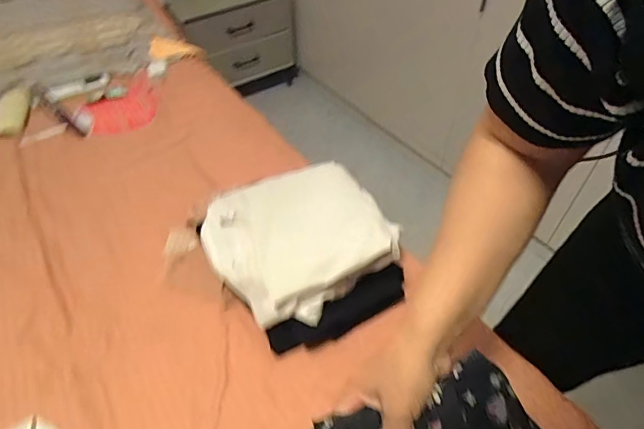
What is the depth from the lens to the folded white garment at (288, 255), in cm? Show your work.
Opposite edges: (232, 291), (365, 188)
True span parallel to the image plane ≈ 25.6 cm
Span in pixels = √((365 - 232)² + (291 - 188)²) = 168 px
Focal length ≈ 420 px
Depth = focal length × true span / span in pixels = 420 × 25.6 / 168 = 64.0 cm
